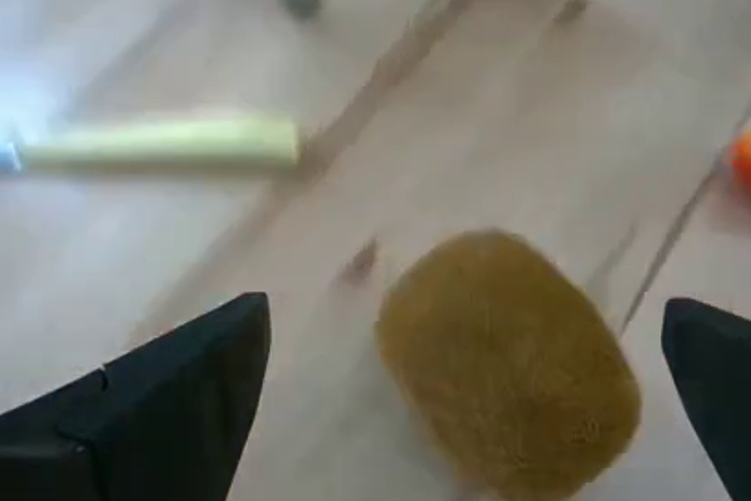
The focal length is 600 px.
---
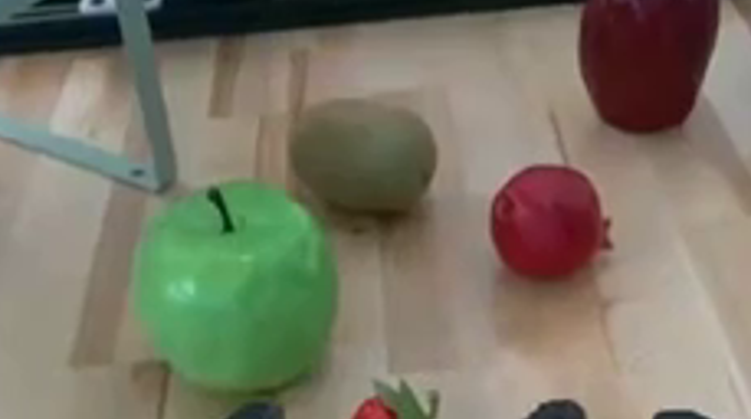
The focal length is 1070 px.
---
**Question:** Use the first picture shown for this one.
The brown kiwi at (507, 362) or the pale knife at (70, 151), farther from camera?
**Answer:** the pale knife

